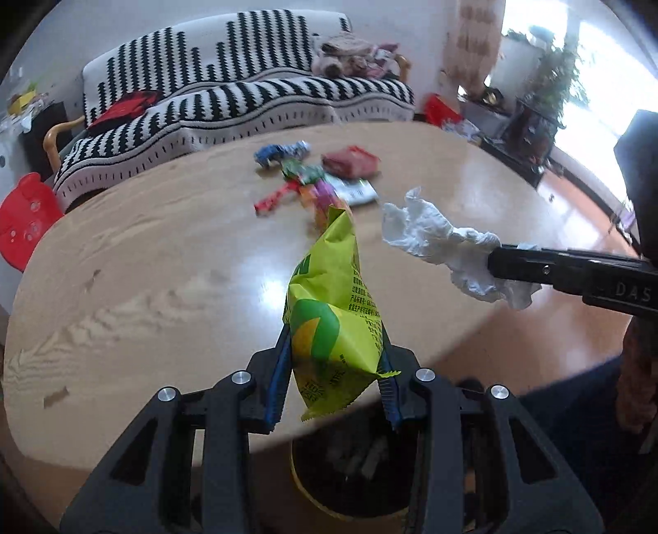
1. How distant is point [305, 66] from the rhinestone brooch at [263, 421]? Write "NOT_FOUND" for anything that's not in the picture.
NOT_FOUND
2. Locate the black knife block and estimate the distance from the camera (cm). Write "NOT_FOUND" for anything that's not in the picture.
NOT_FOUND
